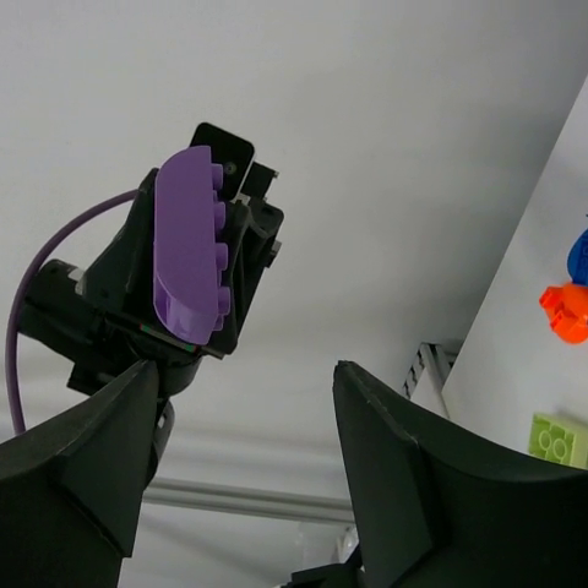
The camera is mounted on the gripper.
hand left of the small orange lego at (570, 305)? Return JSON. Answer: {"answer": true}
Should the robot move its gripper left or right to get away from the small lime green plastic brick at (559, 440)? Return JSON. Answer: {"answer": "left"}
With a forward move of 20 cm, do the fingertips end up short of where they'd be level with the small orange lego at (570, 305)? Return JSON. Answer: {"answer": false}
Measured from the small orange lego at (570, 305), is the small lime green plastic brick at (559, 440) up or down in the camera frame? Return JSON. Answer: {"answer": "down"}
